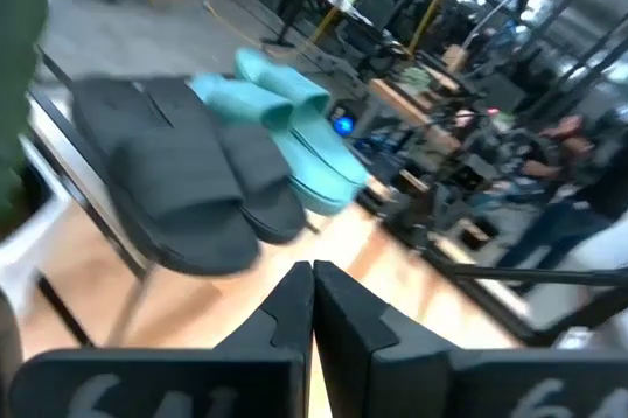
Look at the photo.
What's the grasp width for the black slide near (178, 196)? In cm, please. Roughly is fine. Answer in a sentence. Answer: The span of the black slide near (178, 196) from edge to edge is 10 centimeters.
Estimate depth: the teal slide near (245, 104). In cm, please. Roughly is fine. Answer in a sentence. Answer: From where the picture was taken, the teal slide near (245, 104) is about 43 centimeters away.
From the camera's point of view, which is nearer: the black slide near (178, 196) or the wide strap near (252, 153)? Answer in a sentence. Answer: The black slide near (178, 196) and the wide strap near (252, 153) differ in depth, and the closer of them is the black slide.
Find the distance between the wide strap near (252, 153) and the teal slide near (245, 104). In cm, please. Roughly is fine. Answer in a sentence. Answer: The direct distance between the wide strap near (252, 153) and the teal slide near (245, 104) works out to 9 centimeters.
